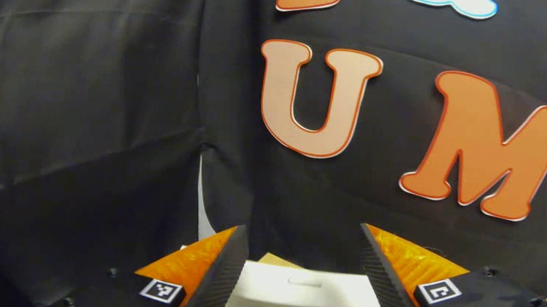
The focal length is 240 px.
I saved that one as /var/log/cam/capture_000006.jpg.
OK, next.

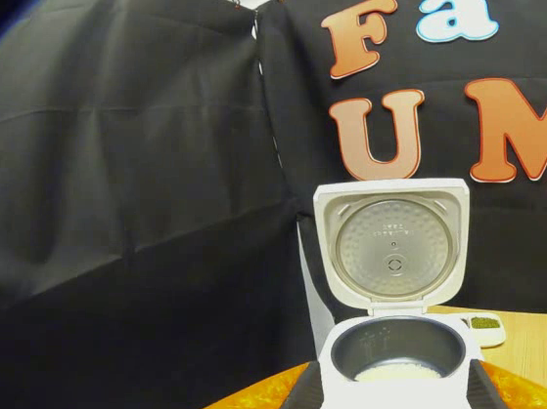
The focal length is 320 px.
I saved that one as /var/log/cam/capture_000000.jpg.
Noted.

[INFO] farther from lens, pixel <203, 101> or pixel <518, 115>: pixel <203, 101>
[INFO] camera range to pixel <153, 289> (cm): 71.5
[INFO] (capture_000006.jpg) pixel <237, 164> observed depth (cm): 84.9
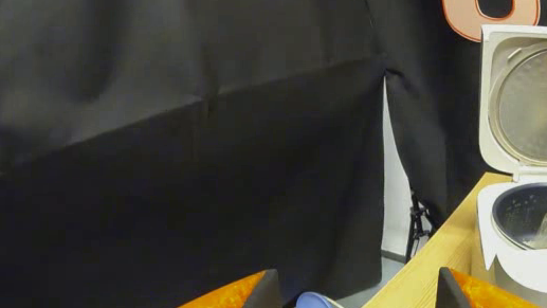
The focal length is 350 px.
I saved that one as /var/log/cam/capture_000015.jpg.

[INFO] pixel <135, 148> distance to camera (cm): 52.1
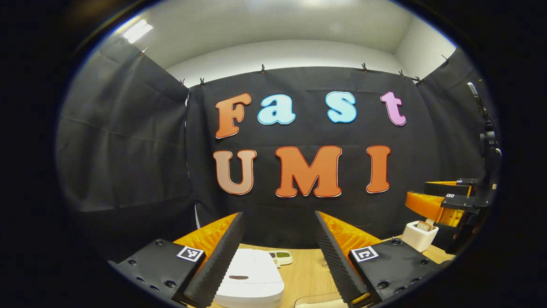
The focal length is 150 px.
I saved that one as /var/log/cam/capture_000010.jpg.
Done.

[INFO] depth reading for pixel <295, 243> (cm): 72.7
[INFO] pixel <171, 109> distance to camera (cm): 90.0
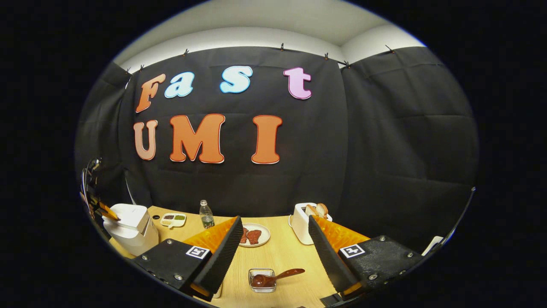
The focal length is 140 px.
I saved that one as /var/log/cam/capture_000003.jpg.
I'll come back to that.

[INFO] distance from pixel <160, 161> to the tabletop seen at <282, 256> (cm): 88.6
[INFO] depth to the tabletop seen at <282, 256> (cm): 39.0
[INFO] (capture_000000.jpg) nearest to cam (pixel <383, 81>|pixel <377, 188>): pixel <377, 188>
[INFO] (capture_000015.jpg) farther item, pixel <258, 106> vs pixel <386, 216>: pixel <386, 216>
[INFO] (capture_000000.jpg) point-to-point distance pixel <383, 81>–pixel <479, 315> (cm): 81.3
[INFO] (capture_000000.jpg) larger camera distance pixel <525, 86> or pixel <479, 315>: pixel <479, 315>
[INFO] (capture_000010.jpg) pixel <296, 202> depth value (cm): 75.8
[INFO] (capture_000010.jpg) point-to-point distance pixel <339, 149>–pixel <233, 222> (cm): 71.7
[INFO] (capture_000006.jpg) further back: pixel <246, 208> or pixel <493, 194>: pixel <246, 208>
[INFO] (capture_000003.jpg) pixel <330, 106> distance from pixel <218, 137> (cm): 73.5
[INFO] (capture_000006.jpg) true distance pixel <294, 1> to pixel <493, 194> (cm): 73.8
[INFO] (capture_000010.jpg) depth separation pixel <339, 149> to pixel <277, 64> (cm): 36.0
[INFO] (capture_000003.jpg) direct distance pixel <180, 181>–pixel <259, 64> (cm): 97.1
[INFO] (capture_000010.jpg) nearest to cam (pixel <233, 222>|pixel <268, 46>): pixel <233, 222>
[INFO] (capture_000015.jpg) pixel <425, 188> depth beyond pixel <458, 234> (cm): 57.0
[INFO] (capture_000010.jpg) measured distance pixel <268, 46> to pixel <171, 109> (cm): 115.0
